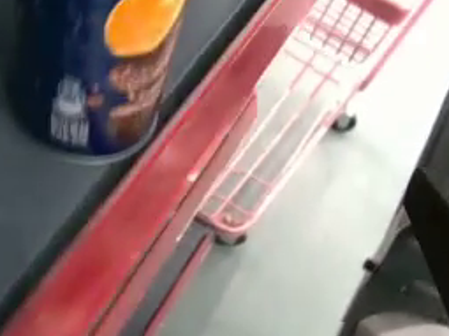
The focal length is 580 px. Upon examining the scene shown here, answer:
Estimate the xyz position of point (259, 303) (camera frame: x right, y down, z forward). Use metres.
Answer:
(0.078, 0.316, 1.345)

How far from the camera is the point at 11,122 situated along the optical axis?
0.251 m

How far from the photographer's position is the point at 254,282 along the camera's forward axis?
136.9cm

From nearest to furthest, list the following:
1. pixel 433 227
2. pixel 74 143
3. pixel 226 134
1. pixel 433 227
2. pixel 74 143
3. pixel 226 134

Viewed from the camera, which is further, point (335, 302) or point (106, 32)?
point (335, 302)

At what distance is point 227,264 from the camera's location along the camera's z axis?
1365 mm

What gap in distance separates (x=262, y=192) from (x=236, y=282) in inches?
9.10

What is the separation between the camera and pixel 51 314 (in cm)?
21.5

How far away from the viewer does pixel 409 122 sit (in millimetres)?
1850

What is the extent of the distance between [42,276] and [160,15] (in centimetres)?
10.9

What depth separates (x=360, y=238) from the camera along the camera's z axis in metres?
1.550

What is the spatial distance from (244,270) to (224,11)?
109.7 centimetres

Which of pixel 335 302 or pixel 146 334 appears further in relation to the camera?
pixel 335 302

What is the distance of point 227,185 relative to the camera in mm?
1405

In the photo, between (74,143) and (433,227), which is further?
(74,143)

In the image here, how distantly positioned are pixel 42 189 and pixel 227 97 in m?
0.118

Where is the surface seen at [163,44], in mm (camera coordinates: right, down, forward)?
(-24, -45, 217)

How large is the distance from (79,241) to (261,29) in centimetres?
17.0

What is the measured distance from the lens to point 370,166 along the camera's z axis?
1.696 meters

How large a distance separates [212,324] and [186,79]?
1.056 metres

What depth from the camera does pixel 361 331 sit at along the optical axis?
42.3 centimetres

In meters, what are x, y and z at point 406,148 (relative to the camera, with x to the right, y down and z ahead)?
(0.517, -0.051, 1.782)

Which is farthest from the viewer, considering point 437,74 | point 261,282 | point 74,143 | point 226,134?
point 437,74
